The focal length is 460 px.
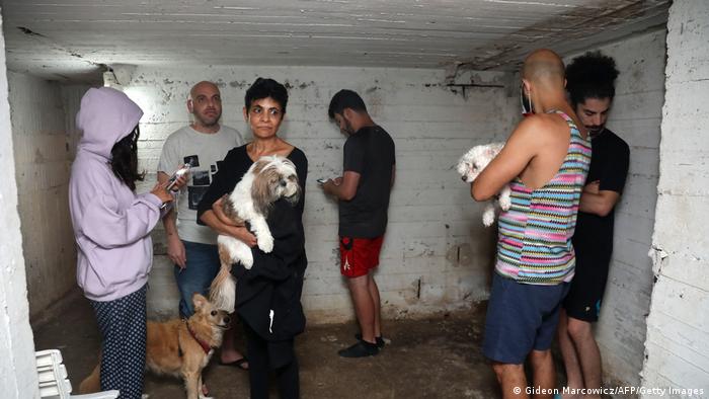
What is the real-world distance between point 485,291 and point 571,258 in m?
2.78

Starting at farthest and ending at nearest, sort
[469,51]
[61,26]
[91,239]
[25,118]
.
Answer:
[25,118], [469,51], [61,26], [91,239]

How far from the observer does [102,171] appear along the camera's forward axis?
2225 mm

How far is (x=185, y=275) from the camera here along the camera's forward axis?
11.3 ft

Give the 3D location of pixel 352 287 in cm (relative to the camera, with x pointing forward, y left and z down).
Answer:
(401, 1, 77)

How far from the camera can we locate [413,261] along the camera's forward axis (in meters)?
4.80

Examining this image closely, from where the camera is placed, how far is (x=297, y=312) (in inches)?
97.3

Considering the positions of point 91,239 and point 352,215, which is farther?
point 352,215

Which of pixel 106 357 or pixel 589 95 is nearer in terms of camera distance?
pixel 106 357

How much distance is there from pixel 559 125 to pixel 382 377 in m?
2.46

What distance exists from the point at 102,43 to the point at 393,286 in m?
3.35

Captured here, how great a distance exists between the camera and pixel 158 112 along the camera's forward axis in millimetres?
4227

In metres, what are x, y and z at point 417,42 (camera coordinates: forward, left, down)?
(3.35, -0.46, -1.15)

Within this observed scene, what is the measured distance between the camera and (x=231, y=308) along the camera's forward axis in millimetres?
2596

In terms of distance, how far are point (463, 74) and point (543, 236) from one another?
2.88m

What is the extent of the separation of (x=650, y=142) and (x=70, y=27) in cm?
380

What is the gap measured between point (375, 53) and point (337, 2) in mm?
1450

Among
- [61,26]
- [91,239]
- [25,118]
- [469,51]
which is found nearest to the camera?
[91,239]

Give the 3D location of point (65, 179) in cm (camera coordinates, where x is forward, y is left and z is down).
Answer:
(550, 347, -24)

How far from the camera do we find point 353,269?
3.94m

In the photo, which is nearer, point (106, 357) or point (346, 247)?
point (106, 357)

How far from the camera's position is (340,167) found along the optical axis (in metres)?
4.54

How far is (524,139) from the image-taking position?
2.05 metres
